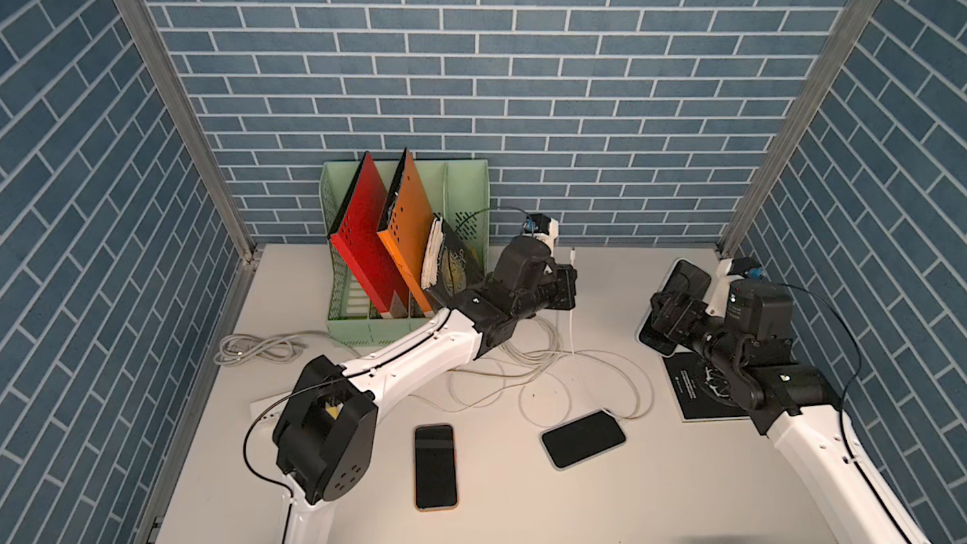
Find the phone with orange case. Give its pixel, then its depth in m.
(434, 444), 0.903 m
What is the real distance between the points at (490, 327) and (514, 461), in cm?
37.1
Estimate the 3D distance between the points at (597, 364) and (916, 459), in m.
0.500
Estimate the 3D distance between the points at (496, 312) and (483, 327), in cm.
5.1
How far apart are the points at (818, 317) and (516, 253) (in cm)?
68.7
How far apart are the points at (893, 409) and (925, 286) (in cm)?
19.9
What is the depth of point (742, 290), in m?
0.582
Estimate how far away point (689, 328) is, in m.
0.701
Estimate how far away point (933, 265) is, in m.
0.723
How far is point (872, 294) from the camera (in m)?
0.834
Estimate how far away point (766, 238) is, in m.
1.138
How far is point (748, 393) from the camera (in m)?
0.546
